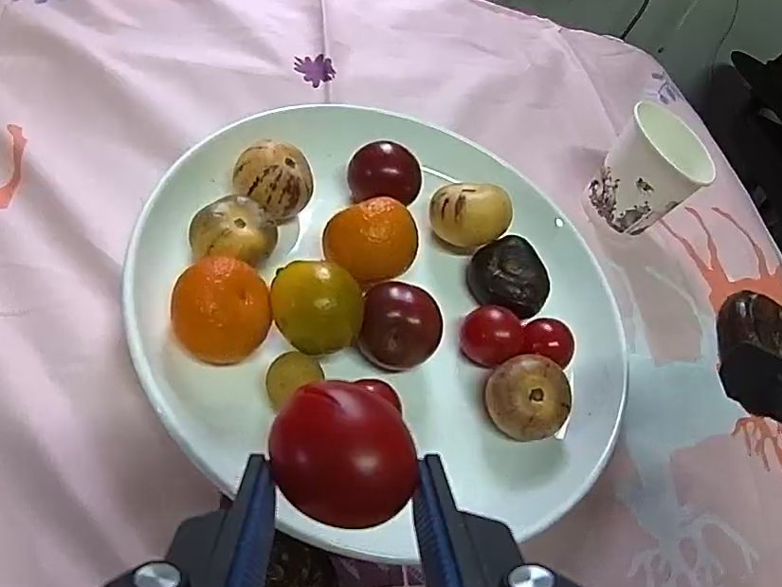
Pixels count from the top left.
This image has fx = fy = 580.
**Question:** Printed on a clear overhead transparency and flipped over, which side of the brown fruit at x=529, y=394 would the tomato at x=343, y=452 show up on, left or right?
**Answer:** right

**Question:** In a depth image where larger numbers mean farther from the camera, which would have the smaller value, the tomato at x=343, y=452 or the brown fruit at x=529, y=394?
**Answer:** the tomato

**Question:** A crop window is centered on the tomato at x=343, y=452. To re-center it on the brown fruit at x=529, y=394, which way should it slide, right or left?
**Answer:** right

